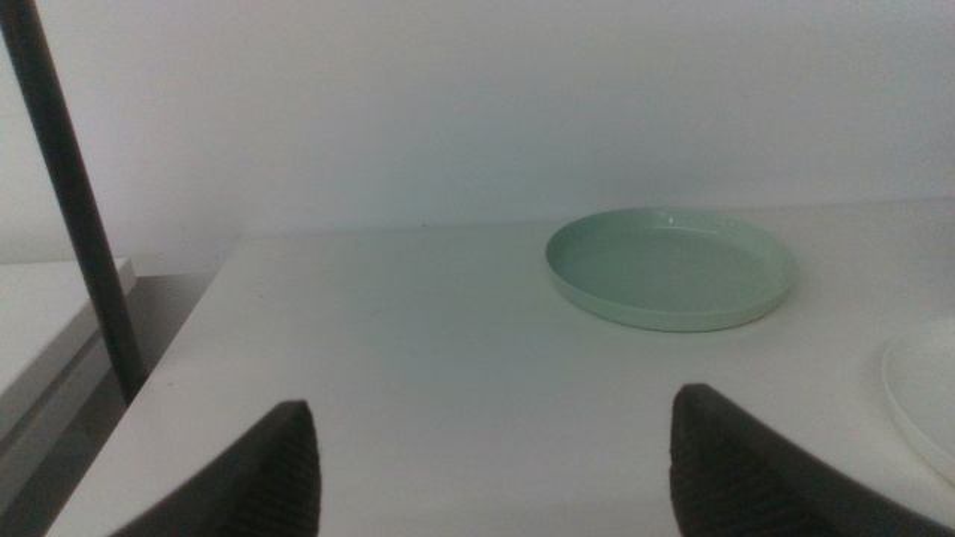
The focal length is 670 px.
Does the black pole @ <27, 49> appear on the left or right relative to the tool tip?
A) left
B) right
A
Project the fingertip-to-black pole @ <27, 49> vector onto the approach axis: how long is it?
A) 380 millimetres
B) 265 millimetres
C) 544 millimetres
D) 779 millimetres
B
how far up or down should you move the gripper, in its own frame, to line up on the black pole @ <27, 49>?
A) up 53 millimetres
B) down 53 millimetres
A
